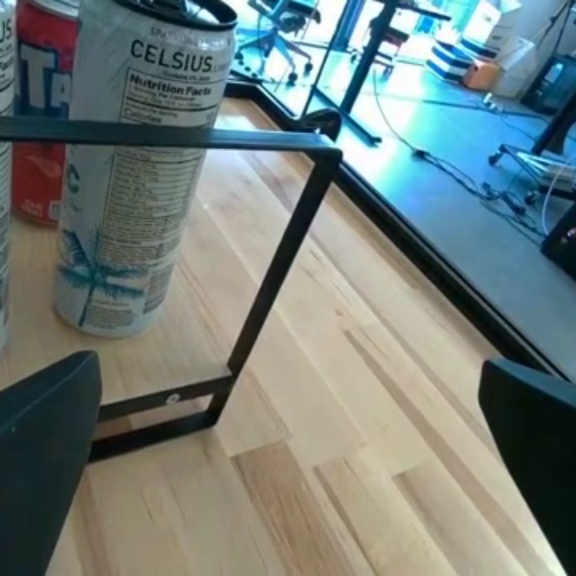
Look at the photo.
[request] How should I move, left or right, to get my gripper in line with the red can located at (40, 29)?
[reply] left
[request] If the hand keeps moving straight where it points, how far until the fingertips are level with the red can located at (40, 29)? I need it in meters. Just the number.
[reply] 0.180
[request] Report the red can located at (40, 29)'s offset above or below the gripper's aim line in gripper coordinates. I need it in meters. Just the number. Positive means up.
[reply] 0.085
